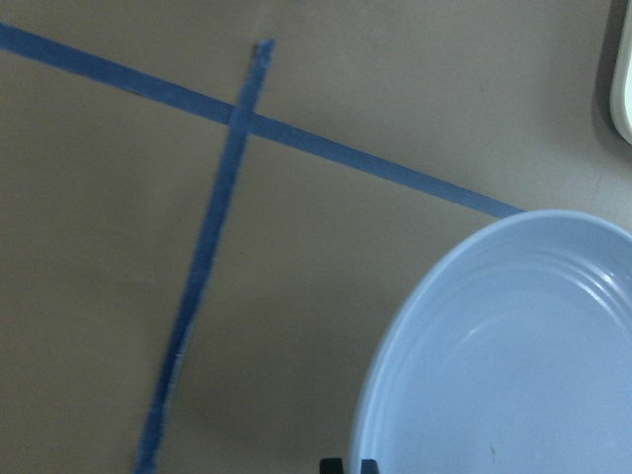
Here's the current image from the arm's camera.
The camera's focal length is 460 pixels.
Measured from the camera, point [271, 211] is 20.8 centimetres away.
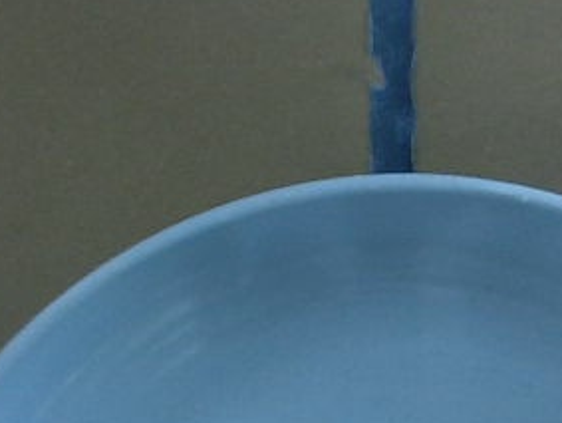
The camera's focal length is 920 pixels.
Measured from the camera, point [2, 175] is 20.0 centimetres away.
